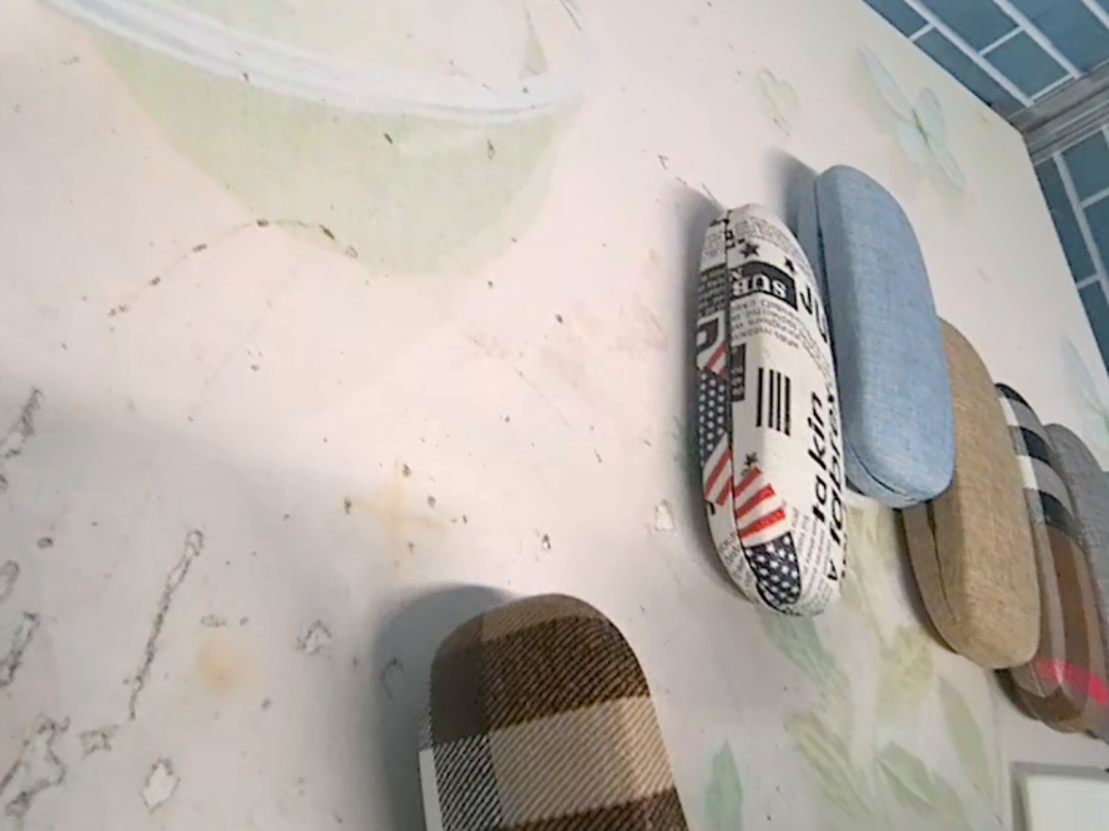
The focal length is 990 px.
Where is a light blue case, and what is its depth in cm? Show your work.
Position in the image: (851, 226)
Opposite edges: (841, 165), (916, 503)
Apparent span = √((916 − 841)² + (503 − 165)²) = 346 px
Actual span ≈ 15.2 cm
Depth = focal length × actual span / apparent span = 990 × 15.2 / 346 = 43.5 cm
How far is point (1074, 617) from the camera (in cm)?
44.3
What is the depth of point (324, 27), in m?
0.321
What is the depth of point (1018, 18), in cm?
77.2
